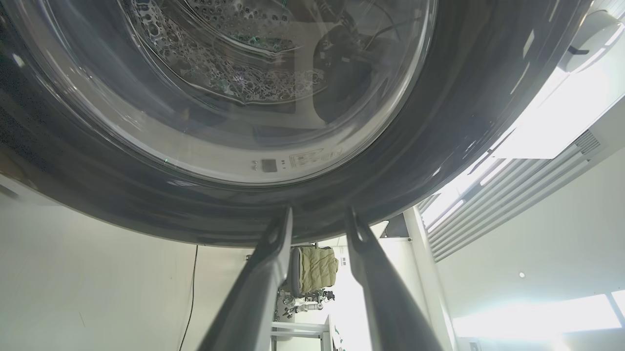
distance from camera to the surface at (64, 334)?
~0.480 m
